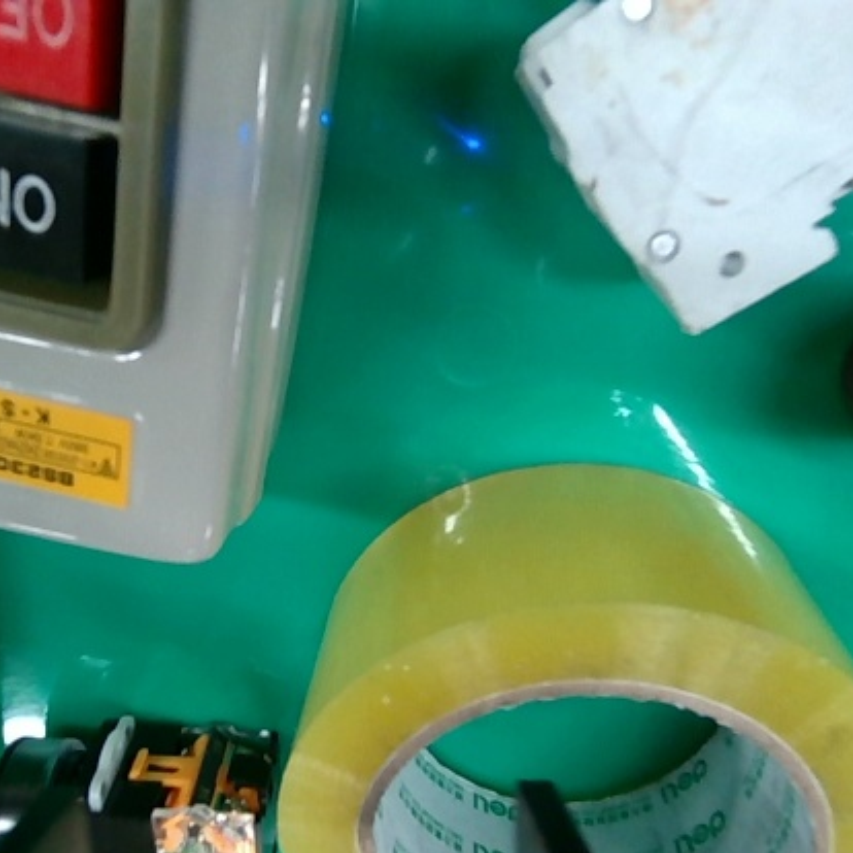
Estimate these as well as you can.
Query: Rotate this image 180 degrees: would the white breaker at column 709, row 122 then appear lower than the tape at column 544, row 582?
Result: yes
Query: From the camera's view, to catch the tape at column 544, row 582 before it topples sideways into the white breaker at column 709, row 122, put the support on its right or left side?
Result: right
